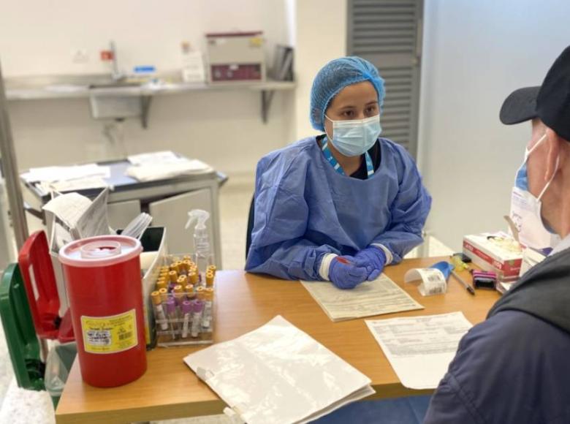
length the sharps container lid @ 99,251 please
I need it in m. 0.13 m
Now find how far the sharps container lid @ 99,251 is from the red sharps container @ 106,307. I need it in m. 0.09 m
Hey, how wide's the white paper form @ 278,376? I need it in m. 0.17 m
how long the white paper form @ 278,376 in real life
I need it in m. 0.32 m
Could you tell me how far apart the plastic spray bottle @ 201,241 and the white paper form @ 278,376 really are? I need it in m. 0.42 m
